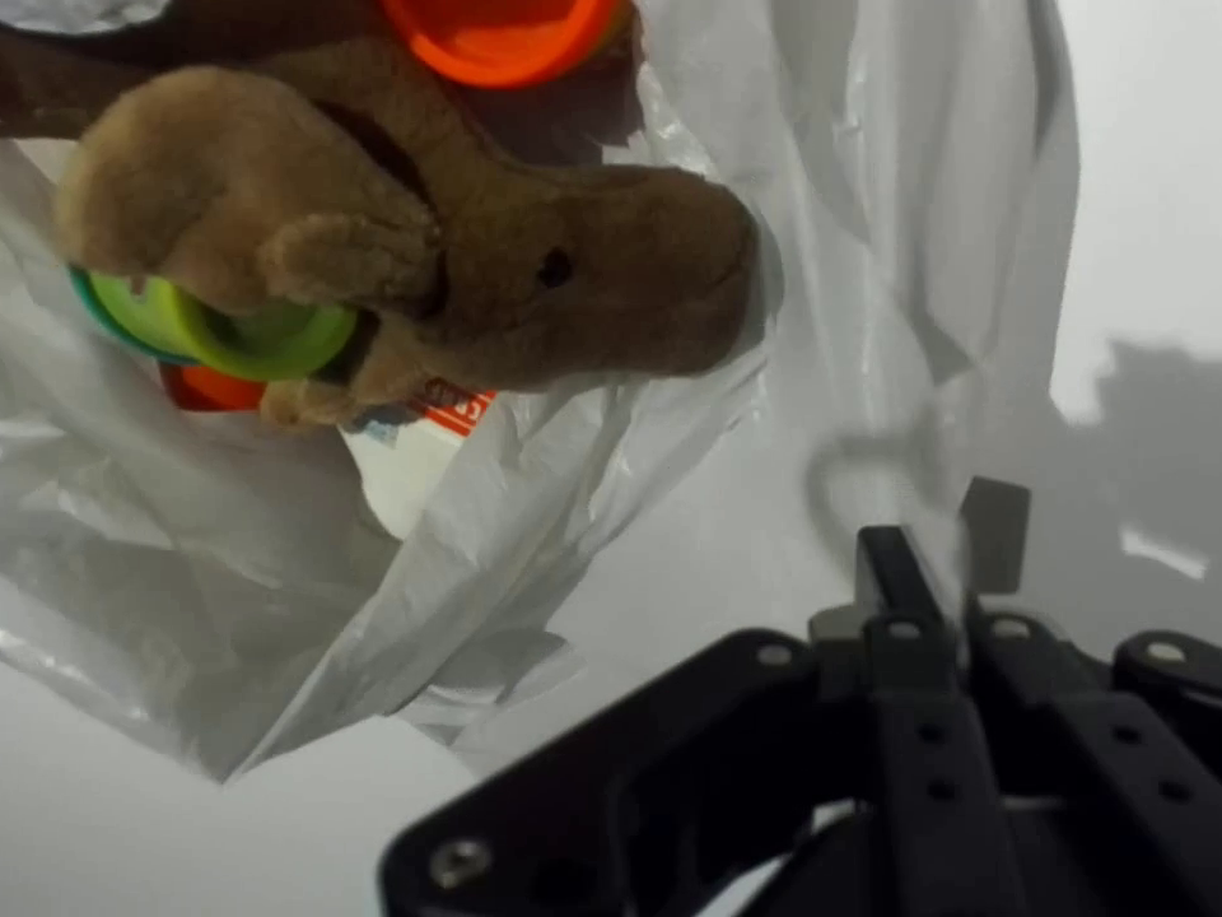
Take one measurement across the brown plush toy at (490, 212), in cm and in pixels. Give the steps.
Physical size ~ 12.1 cm
Edge pixels: (55, 212), (746, 212)
Size in the image = 746 - 55 = 691 px
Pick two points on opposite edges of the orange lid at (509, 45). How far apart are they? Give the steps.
Physical size ~ 3.8 cm
Edge pixels: (406, 45), (610, 45)
Size in the image = 610 - 406 = 204 px
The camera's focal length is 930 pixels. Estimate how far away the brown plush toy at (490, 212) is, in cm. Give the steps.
Depth = focal length * physical size / size in the image = 930 * 12.1 / 691 = 16.3 cm
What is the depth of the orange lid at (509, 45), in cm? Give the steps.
Depth = focal length * physical size / size in the image = 930 * 3.8 / 204 = 17.3 cm
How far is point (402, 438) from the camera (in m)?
0.241
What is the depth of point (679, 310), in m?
0.187
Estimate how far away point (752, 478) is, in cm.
22.9
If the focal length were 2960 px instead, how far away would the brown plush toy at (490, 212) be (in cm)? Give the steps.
Depth = focal length * physical size / size in the image = 2960 * 12.1 / 691 = 51.8 cm
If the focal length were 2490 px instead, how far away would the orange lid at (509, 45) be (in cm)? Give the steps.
Depth = focal length * physical size / size in the image = 2490 * 3.8 / 204 = 46.4 cm
